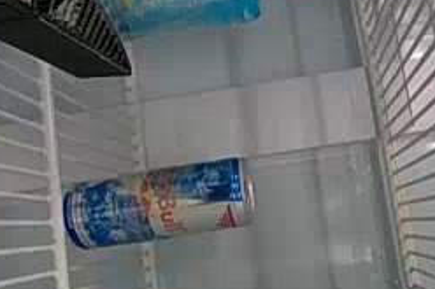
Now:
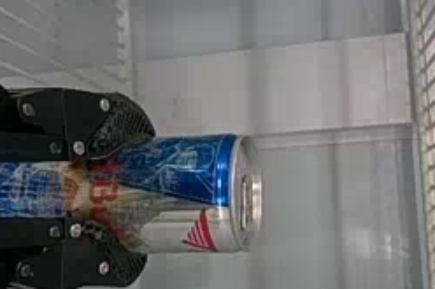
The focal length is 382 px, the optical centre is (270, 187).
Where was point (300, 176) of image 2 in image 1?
[289, 188]
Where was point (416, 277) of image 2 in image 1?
[393, 268]
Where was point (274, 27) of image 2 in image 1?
[257, 67]
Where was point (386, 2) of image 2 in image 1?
[347, 44]
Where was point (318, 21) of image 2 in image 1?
[293, 61]
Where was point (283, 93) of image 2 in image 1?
[270, 121]
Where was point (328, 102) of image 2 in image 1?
[308, 126]
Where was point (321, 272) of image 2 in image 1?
[314, 267]
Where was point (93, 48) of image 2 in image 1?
[104, 92]
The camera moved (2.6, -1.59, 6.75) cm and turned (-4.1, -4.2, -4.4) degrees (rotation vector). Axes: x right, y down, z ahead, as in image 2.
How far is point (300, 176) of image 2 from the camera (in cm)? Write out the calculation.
Same point in image 1: (289, 188)
Lens distortion: small
Corrected for the turn = (289, 188) rotated by (4.1, 4.2, 4.4) degrees = (318, 163)
Parallax in x = 318 - 300 = 18 px
Pixels from centre = 318 - 270 = 48 px
Depth = (focal length × move right - pixels from centre × move ahead) / parallax = (382 × 2.6 - 48 × 6.75) / 18 = (993.2 - 324) / 18 = 669.2 / 18 = 37.2 cm
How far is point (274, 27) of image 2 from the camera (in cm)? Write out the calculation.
Same point in image 1: (257, 67)
Lens distortion: small
Corrected for the turn = (257, 67) rotated by (4.1, 4.2, 4.4) degrees = (296, 37)
Parallax in x = 296 - 274 = 22 px
Pixels from centre = 296 - 270 = 26 px
Depth = (focal length × move right - pixels from centre × move ahead) / parallax = (382 × 2.6 - 26 × 6.75) / 22 = (993.2 - 175.5) / 22 = 817.7 / 22 = 37.2 cm
